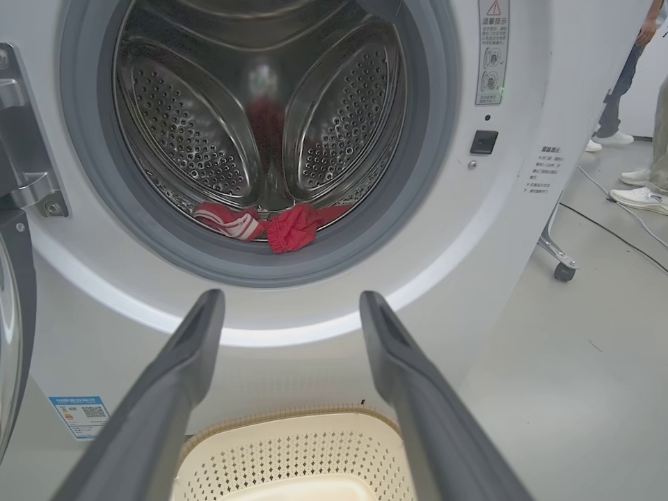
Q1. Is the surface at (314, 272) in front of the surface at (652, 369), as seen from the camera?
A1. yes

Q2. ok so the surface at (147, 351) and the surface at (255, 85), which one is further away from the camera in this shot
Answer in a sentence.
A2. In terms of distance to the camera, between the surface at (147, 351) and the surface at (255, 85) the larger belongs to the surface at (255, 85).

Q3. What is the direct line distance between the surface at (314, 272) and the surface at (147, 351)? Report lengths in inches. Round it. Answer in a sentence.
A3. The direct distance between the surface at (314, 272) and the surface at (147, 351) works out to 8 inches.

Q4. What's the distance to the surface at (255, 298) from the camera position? Report lengths in inches. Round it. Answer in a sentence.
A4. The surface at (255, 298) appears at a camera distance of 15 inches.

Q5. From where the camera sits, does the surface at (304, 33) lie nearer than the surface at (563, 139)?
A5. no

Q6. how far between the surface at (255, 85) and the surface at (652, 369)
Report lengths in inches. Round it. Answer in a sentence.
A6. The distance separating the surface at (255, 85) and the surface at (652, 369) is roughly 39 inches.

